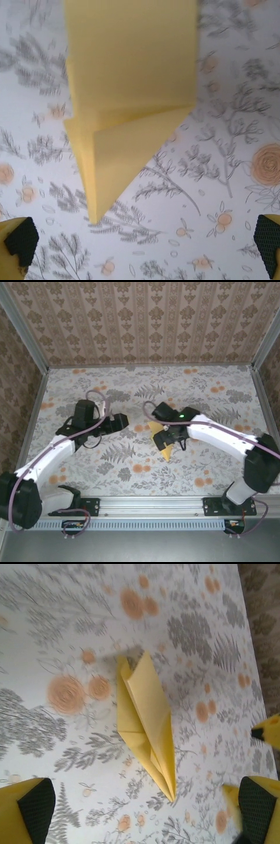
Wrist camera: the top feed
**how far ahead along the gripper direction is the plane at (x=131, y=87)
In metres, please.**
Close to 0.117 m.

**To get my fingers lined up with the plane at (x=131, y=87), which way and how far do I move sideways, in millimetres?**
Maybe 11 mm left.

